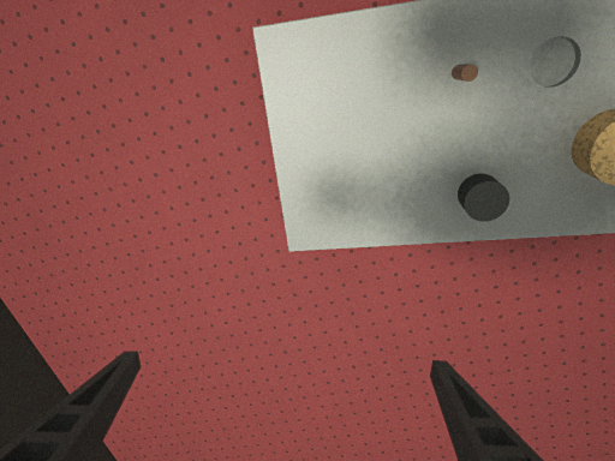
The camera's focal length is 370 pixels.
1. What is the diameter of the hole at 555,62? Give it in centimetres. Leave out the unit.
2.1
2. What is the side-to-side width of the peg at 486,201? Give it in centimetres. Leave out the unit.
2.1
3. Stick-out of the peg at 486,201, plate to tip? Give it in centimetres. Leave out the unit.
1.4
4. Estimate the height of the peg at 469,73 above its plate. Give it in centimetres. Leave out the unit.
1.9
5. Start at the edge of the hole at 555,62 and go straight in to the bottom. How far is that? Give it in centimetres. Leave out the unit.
0.5
